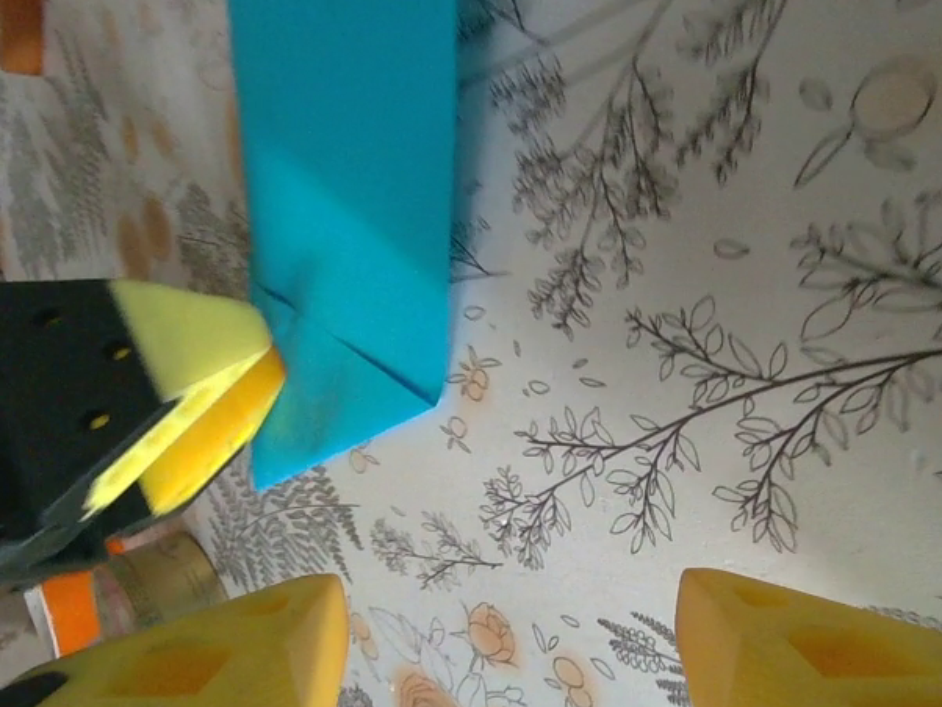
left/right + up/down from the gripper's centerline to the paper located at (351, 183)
left 0.039 m, up 0.049 m
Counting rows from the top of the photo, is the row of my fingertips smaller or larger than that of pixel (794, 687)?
smaller
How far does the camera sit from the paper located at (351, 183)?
about 0.153 m
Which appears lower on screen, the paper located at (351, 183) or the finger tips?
the finger tips
